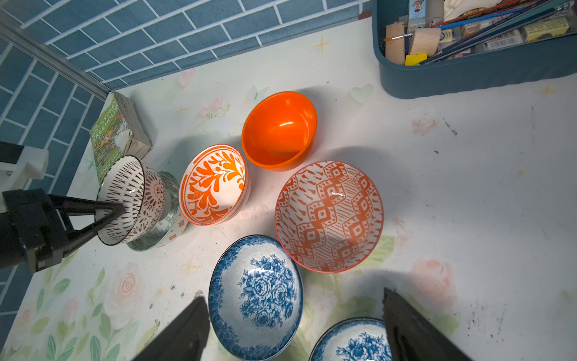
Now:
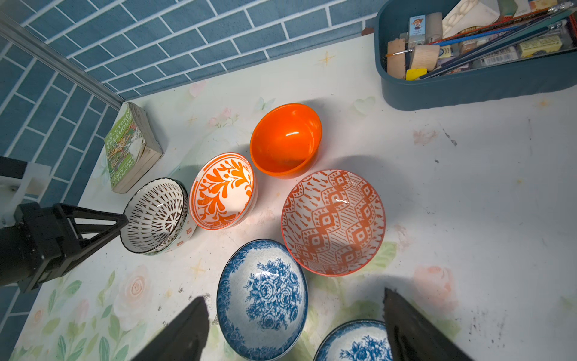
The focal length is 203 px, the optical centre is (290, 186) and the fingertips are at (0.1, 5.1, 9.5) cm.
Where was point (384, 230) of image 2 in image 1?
[381, 224]
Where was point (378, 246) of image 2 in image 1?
[376, 241]
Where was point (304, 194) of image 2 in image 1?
[299, 187]
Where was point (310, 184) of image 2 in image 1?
[305, 177]
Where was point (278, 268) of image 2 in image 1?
[273, 264]
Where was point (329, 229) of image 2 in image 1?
[325, 223]
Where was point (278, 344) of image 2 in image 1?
[273, 343]
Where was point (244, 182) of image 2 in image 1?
[236, 175]
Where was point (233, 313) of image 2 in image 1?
[225, 312]
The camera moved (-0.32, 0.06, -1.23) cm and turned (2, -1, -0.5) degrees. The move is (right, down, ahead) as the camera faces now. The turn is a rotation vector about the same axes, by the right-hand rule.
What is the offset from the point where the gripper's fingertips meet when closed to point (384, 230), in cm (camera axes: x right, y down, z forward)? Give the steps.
In image 1: (381, 224)
Lens distortion: small
With the camera's turn undone = (381, 224) rotated by (-2, 1, 0.5) degrees = (386, 233)
Disparity in y = 233 - 230 = 3 px, too small to triangulate
Depth by eye ≈ 21.2 cm
Right of the camera ≈ 9.7 cm
Down from the camera ≈ 4.3 cm
From the fingertips = (right, down, depth) - fingertips = (9.7, 4.3, 21.2) - (0.1, 5.1, 9.5) = (9.6, -0.8, 11.7) cm
Between the fingers? no
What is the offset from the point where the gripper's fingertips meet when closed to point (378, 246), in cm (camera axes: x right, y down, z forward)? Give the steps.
In image 1: (376, 241)
Lens distortion: small
With the camera's turn undone = (376, 241) rotated by (-2, 1, 0.5) degrees = (381, 250)
Disparity in y = 250 - 246 = 4 px, too small to triangulate
Depth by eye ≈ 20.7 cm
Right of the camera ≈ 9.0 cm
Down from the camera ≈ 5.7 cm
From the fingertips = (right, down, depth) - fingertips = (9.0, 5.7, 20.7) - (0.1, 5.1, 9.5) = (8.9, 0.6, 11.2) cm
Between the fingers? no
